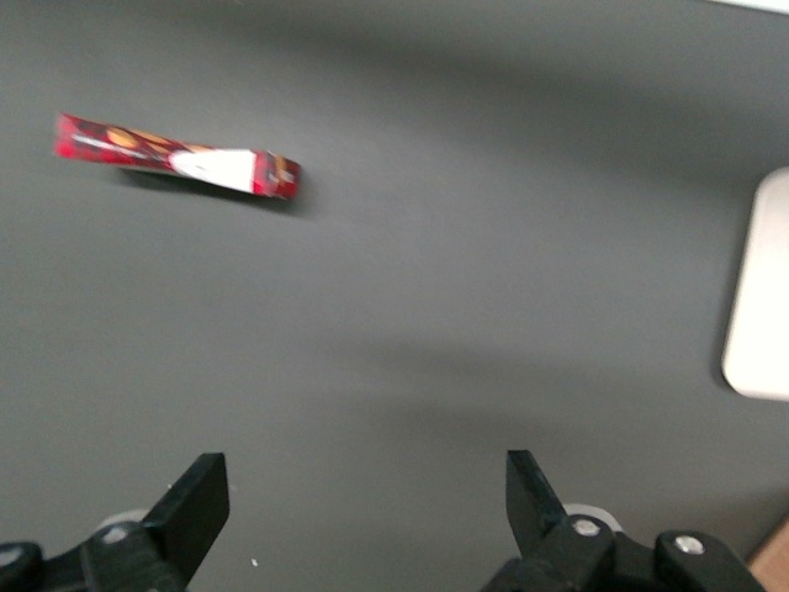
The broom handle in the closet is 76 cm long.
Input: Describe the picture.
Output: A red snack package lies on a grey surface, with a rounded white object at the right edge, a bit of wood in the lower right corner, and black gripper fingers at the bottom.
Input: Does the end effector need a leftward or rightward shift to align with the whole red cookie box at [173, 156]?
Output: Left
Input: To get the whole red cookie box at [173, 156] straight ahead of the gripper, up or down in its camera view?
Output: Up
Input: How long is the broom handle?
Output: The broom handle is 76 cm long.
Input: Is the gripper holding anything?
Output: No, it's empty.
Input: Find the depth of the whole red cookie box at [173, 156]. Use cm.
Output: 46 cm
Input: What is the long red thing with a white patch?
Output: A snack package.
